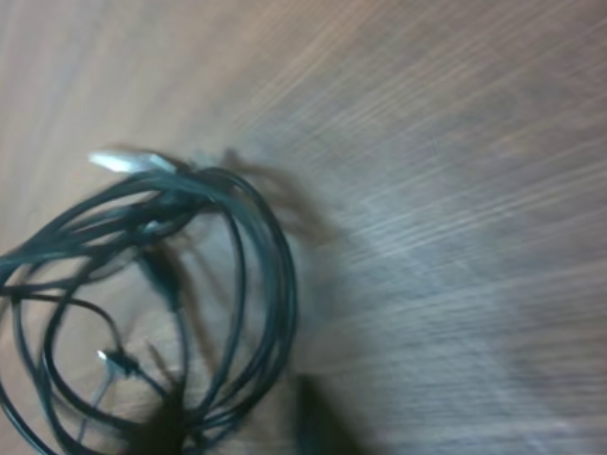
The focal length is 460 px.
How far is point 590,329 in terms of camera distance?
0.104 meters

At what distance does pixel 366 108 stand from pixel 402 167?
24 mm

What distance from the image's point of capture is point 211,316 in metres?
0.199

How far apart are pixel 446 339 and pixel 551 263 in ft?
0.106

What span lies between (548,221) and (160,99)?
0.194 m

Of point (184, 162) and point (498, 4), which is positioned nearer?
point (498, 4)

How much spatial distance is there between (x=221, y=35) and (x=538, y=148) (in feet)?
0.467

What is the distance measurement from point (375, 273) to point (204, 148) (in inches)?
4.19

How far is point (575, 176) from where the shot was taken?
10.6 cm

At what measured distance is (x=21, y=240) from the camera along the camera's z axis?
16.94 inches

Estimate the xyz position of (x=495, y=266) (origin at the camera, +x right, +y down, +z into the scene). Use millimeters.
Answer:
(46, 9, 118)

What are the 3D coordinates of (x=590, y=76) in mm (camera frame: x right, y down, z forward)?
(61, -32, 105)

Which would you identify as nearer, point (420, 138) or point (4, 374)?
point (420, 138)

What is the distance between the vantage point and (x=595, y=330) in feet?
0.339

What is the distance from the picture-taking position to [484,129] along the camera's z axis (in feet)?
0.394

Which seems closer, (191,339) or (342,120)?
(342,120)

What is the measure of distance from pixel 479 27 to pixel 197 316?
0.157 meters

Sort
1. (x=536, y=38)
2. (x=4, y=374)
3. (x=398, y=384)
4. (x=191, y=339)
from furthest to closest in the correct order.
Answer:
(x=4, y=374)
(x=191, y=339)
(x=398, y=384)
(x=536, y=38)

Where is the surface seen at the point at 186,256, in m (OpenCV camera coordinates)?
(-0.057, 0.014, 0.215)

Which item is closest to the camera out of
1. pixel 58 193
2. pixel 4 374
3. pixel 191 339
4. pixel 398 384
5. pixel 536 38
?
pixel 536 38

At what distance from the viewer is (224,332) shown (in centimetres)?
19.2

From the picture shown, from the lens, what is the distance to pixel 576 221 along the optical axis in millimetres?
106

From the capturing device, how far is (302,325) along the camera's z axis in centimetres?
16.1
